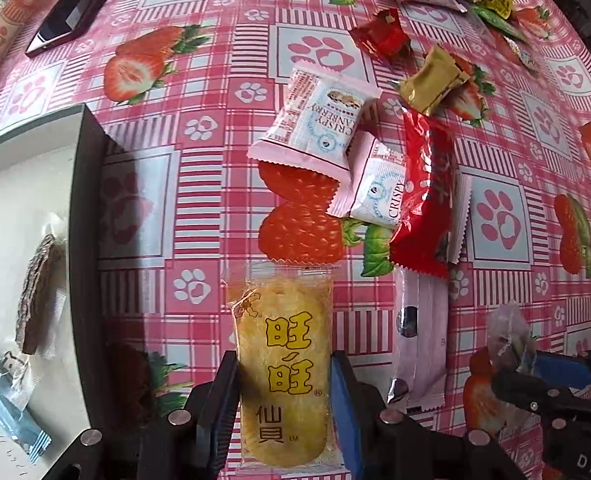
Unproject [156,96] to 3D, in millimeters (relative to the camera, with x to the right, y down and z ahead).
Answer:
(-98, -107, 185)

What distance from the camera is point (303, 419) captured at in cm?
10.9

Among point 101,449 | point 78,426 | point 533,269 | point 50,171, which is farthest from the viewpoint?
point 533,269

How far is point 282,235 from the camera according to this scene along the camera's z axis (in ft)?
0.566

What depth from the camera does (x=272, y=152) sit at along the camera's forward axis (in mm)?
172

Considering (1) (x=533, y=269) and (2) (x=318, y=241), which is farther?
(1) (x=533, y=269)

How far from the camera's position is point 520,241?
197mm

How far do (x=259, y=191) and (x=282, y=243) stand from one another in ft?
0.112

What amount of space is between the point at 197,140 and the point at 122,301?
0.109m

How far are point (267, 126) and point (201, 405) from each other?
166mm

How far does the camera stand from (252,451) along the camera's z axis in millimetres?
103

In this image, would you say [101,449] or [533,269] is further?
[533,269]

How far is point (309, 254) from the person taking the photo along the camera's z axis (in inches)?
6.78

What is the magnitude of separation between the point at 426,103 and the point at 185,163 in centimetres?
17.4

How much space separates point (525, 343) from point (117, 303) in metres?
0.235

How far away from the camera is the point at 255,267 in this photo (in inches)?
5.36

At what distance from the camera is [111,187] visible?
0.548 ft

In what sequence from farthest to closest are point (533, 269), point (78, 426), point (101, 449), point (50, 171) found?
point (533, 269), point (50, 171), point (78, 426), point (101, 449)

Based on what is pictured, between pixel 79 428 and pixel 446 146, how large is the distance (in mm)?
285

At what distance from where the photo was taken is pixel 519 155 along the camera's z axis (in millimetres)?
219

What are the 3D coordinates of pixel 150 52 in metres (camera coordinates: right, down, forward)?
(-0.115, -0.161, 0.194)

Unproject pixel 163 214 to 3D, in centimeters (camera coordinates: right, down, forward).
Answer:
(-7.8, -1.7, 16.7)
